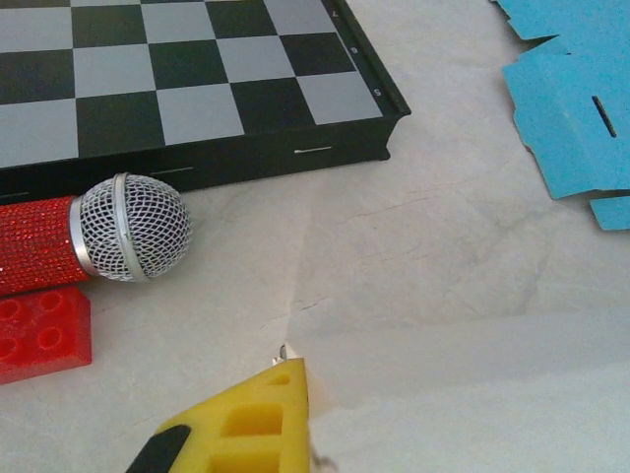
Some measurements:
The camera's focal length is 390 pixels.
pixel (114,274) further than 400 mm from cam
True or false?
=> False.
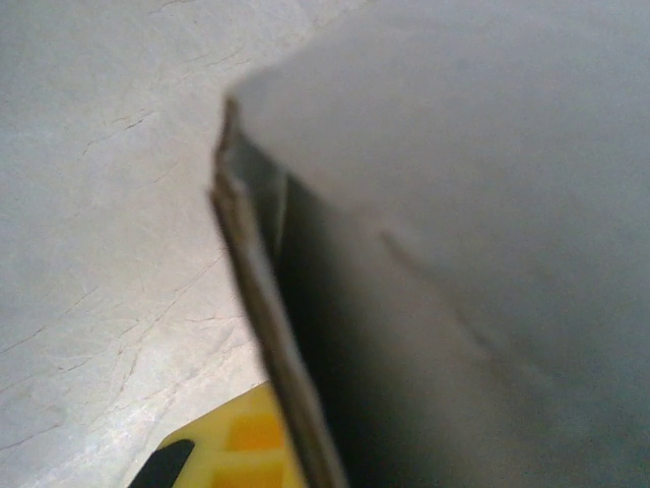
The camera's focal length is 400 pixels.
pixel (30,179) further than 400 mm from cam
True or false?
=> False.
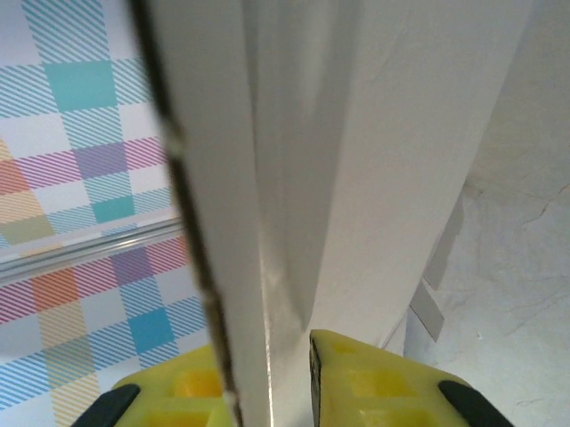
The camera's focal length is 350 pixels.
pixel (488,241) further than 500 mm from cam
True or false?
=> False.
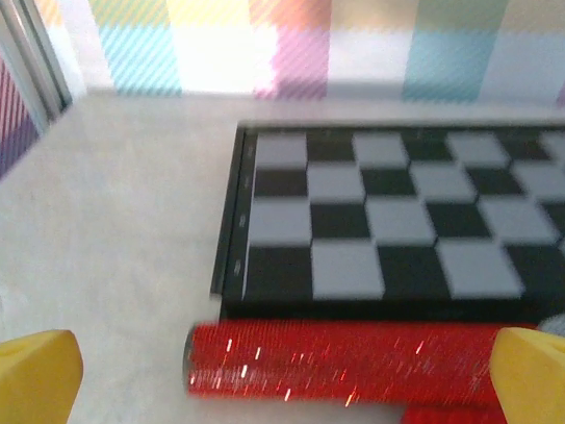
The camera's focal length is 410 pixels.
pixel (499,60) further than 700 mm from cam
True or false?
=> False.
